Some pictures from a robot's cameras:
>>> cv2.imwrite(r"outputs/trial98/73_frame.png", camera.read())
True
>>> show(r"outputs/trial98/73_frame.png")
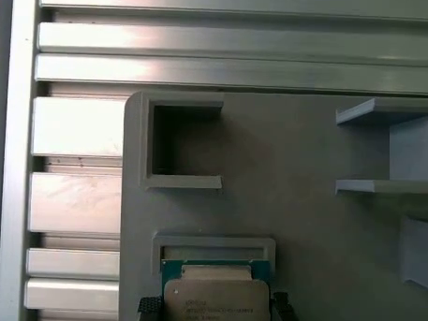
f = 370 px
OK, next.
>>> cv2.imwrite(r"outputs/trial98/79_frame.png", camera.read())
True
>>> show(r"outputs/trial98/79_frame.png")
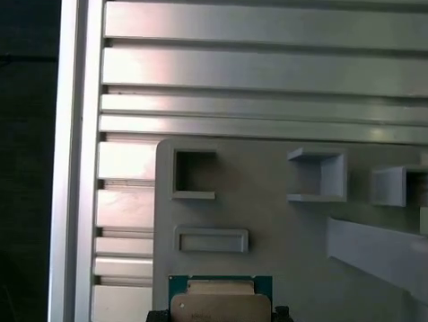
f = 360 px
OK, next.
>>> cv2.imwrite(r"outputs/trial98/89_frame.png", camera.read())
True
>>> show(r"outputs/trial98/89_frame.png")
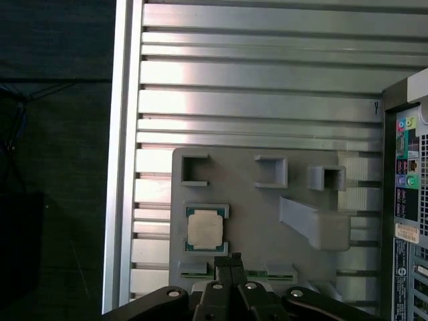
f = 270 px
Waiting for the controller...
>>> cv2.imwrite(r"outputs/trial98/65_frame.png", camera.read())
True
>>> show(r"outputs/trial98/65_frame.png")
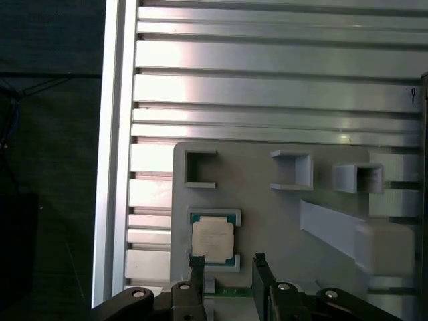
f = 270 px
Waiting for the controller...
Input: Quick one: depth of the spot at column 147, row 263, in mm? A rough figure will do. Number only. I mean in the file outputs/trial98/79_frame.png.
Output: 290
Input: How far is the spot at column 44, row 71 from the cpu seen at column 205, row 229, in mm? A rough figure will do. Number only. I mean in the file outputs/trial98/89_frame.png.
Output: 1303
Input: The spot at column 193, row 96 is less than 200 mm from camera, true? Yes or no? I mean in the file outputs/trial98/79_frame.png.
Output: No
